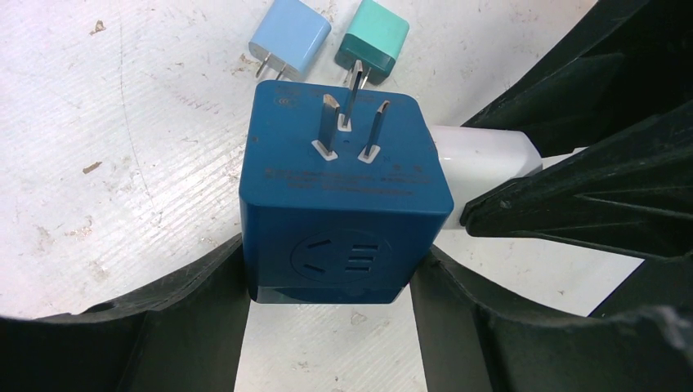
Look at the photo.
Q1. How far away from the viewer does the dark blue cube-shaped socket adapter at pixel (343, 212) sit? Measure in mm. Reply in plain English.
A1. Measured from the camera, the dark blue cube-shaped socket adapter at pixel (343, 212) is 93 millimetres away.

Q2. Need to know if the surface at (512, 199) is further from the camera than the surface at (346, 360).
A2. No.

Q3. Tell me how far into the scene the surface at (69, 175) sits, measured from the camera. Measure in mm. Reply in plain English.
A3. The surface at (69, 175) lies at roughly 228 millimetres from the camera.

